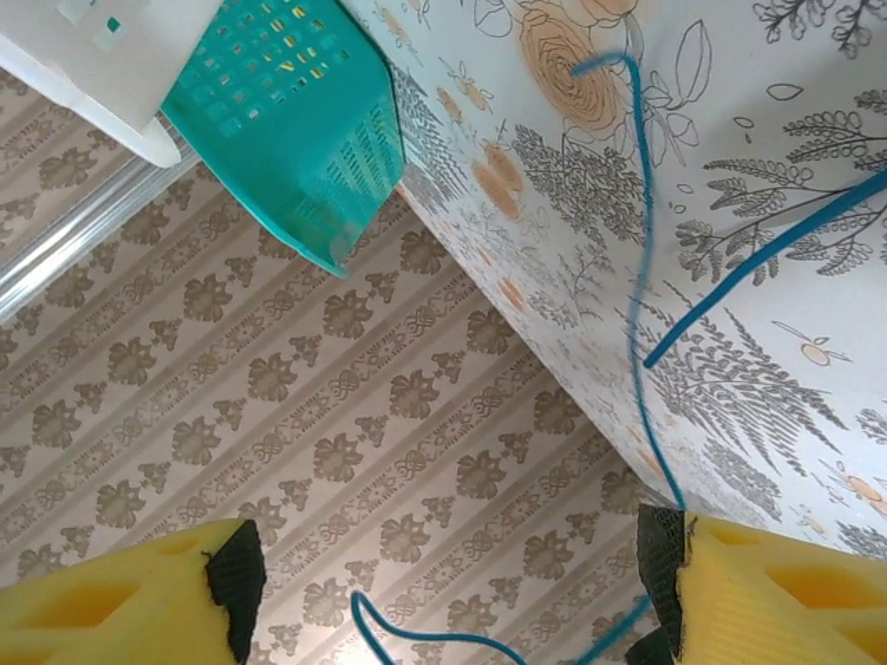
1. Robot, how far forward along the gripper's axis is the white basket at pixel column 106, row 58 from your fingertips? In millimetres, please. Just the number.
77
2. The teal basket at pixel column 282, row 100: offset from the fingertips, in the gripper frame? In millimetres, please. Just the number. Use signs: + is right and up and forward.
[-83, 63, 225]
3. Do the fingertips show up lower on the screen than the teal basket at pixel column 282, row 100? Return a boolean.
true
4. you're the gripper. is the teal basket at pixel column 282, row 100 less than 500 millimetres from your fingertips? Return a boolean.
true
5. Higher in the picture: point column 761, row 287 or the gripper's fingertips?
point column 761, row 287
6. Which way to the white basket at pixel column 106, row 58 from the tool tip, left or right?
left
